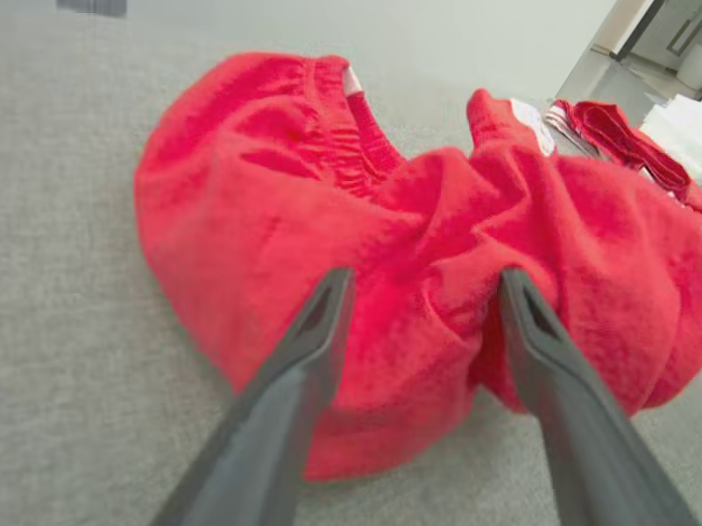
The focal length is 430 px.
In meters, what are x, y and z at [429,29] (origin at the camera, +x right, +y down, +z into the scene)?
(0.141, -0.429, 0.760)

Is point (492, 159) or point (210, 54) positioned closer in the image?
point (492, 159)

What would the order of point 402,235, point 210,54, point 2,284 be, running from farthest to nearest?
point 210,54
point 2,284
point 402,235

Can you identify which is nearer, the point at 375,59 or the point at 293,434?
the point at 293,434

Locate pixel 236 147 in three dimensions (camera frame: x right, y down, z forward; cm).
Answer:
(-3.5, -3.6, 13.7)

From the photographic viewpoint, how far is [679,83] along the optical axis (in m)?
3.595

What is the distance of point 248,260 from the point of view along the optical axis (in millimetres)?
119

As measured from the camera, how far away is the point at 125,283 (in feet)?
0.509

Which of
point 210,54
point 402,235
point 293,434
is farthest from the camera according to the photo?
point 210,54

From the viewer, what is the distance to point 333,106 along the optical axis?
0.181 metres

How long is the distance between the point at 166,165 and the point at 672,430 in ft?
0.861

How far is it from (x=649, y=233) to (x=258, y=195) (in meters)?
0.110

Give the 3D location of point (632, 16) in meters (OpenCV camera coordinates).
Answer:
(2.232, -1.987, 3.067)

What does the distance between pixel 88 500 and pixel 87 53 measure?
233mm

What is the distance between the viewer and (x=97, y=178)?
18.3 centimetres

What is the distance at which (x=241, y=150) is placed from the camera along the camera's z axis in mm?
135

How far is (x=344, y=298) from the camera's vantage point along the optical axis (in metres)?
0.093

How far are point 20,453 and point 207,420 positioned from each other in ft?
0.145

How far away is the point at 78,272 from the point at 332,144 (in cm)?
9.7

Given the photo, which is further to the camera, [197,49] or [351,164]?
[197,49]

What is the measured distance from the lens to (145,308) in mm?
151

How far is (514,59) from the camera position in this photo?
35.22 inches

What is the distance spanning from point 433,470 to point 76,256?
142mm
